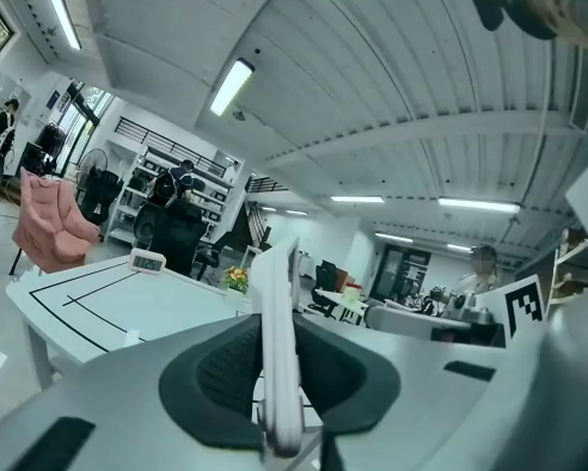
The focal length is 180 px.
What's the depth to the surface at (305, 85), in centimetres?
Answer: 174.0 centimetres.
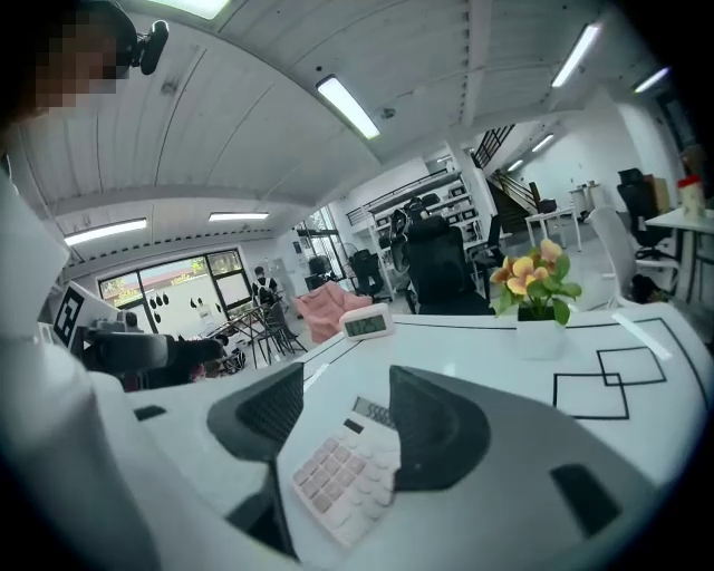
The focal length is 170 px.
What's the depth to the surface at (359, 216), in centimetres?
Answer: 465.2 centimetres.
